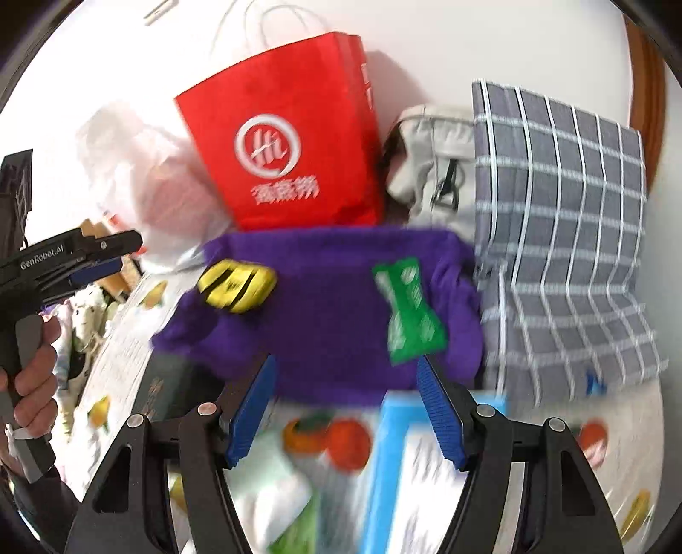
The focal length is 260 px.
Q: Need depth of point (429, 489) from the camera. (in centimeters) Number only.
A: 12.2
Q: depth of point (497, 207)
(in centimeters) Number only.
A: 20.4
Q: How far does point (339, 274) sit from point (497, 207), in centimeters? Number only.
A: 19.8
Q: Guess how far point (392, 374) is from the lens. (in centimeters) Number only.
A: 22.9
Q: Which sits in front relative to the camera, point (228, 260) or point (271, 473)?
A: point (271, 473)
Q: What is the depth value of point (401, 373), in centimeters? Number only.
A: 22.7
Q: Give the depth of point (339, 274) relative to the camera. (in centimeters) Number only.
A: 32.4
